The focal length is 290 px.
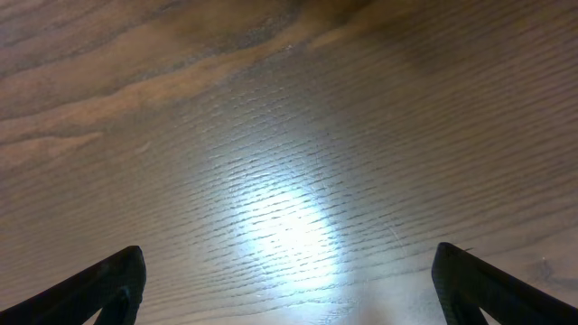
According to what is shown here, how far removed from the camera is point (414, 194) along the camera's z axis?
184mm

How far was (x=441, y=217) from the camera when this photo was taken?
188 mm

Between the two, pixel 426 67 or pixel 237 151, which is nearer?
pixel 426 67

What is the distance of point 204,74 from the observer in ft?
0.56

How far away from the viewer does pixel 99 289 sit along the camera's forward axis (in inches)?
2.98

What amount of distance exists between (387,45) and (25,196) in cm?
25.9

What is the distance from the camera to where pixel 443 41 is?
0.508 feet

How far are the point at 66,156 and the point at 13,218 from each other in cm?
7.2

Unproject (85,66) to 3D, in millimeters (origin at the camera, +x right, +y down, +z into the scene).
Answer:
(-119, -56, 172)

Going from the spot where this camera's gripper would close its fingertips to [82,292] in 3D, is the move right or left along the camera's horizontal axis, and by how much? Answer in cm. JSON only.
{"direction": "left", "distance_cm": 4.9}

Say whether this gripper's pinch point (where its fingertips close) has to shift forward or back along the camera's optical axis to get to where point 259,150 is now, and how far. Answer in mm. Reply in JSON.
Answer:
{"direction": "forward", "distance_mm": 87}

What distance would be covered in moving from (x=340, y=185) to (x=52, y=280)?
237 millimetres

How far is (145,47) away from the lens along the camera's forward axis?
0.17 meters

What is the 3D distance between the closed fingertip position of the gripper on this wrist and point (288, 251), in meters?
0.11

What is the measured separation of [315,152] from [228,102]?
60mm

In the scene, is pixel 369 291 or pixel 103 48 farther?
pixel 369 291

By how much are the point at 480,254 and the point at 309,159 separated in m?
0.13

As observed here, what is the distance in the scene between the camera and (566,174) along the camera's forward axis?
0.568ft

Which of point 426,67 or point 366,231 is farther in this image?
point 366,231

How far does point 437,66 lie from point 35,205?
279 mm

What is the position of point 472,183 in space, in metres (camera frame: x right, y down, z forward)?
(0.115, 0.014, 0.179)

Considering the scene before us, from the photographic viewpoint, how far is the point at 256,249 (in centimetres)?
20.6

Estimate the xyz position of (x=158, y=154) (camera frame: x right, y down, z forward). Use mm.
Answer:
(-82, -4, 187)

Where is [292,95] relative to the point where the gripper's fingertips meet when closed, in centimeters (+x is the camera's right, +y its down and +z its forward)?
(0.4, -7.3, 7.5)

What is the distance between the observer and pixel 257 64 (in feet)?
0.54
